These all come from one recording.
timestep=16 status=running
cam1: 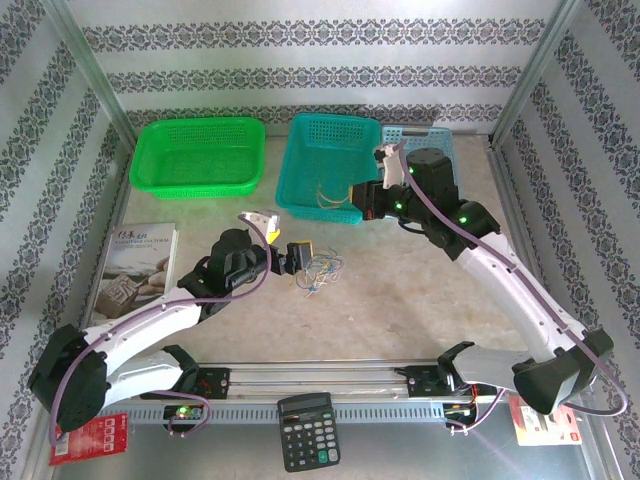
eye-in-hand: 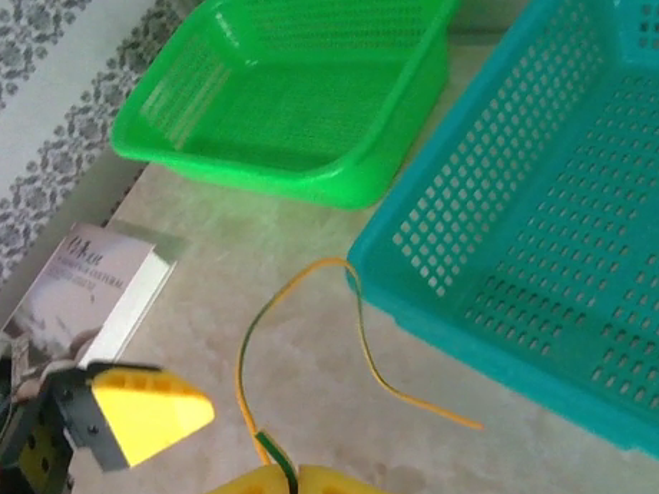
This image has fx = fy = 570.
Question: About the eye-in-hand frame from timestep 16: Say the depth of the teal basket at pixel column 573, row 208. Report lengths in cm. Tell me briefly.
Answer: It's roughly 44.9 centimeters from the lens.

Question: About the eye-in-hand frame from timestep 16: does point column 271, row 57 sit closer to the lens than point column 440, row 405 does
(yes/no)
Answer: no

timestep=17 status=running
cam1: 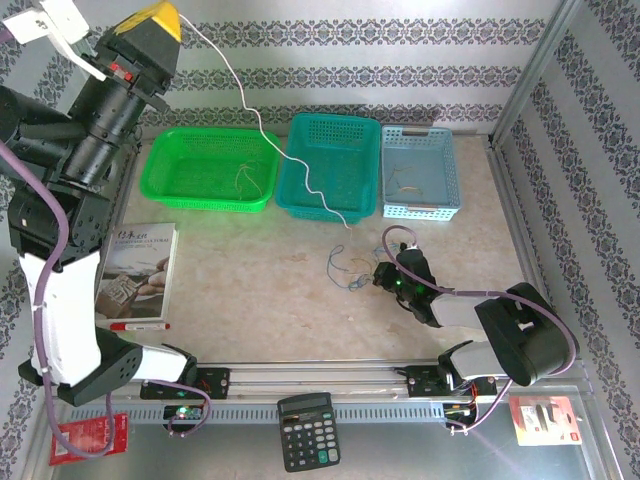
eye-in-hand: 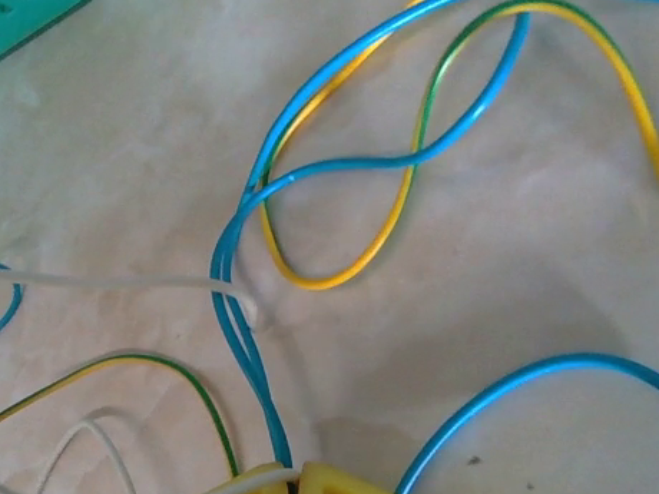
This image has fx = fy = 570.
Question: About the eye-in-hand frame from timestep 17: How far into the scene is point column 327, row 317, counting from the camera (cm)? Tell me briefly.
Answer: Its depth is about 10.3 centimeters.

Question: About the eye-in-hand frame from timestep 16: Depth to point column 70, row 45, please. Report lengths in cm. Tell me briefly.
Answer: It's roughly 71.5 centimeters from the lens.

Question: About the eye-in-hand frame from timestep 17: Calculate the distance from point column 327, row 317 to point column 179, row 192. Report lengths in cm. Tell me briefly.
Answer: The distance is about 5.1 centimeters.

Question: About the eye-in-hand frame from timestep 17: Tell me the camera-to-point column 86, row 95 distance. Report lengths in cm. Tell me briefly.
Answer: The camera is 16.0 centimeters from point column 86, row 95.

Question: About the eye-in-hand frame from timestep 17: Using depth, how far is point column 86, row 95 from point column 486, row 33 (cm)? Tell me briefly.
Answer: I get 11.4 centimeters.

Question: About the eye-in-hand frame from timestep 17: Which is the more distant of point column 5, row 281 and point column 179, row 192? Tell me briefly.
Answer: Point column 5, row 281, by depth.

